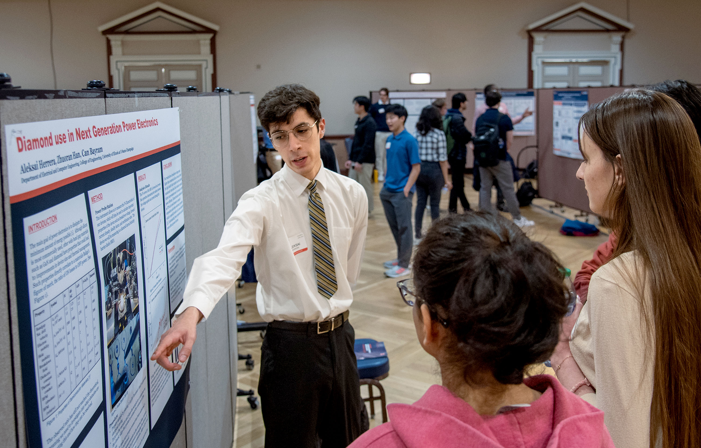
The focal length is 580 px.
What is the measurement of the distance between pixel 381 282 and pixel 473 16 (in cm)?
962

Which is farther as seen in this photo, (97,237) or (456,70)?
(456,70)

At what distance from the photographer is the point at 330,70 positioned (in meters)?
13.1

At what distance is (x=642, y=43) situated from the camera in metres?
13.8

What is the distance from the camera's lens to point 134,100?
127 cm

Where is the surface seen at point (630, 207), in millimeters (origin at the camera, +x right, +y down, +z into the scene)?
(654, -39, 1346)

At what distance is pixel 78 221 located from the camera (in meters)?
0.94

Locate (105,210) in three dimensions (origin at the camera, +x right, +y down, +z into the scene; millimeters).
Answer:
(-450, -24, 1059)

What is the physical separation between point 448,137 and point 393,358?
180 inches

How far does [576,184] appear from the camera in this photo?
8.02 m

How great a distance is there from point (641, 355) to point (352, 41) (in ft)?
41.6

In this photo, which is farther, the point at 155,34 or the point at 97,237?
the point at 155,34

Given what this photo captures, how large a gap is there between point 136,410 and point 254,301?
3974mm

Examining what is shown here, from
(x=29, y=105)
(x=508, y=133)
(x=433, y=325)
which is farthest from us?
(x=508, y=133)

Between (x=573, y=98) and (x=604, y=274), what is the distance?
24.5 feet

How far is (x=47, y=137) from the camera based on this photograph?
0.82 meters

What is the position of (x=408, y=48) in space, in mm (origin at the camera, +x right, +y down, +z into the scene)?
(1344, -4041, 13273)

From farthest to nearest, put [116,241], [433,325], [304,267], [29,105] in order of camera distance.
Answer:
1. [304,267]
2. [116,241]
3. [433,325]
4. [29,105]

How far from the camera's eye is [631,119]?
132 centimetres

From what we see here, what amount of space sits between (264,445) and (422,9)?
12.1m

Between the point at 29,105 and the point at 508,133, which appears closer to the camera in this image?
the point at 29,105

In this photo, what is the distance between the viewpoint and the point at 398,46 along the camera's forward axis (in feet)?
43.4

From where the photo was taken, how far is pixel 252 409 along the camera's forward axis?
3393 millimetres
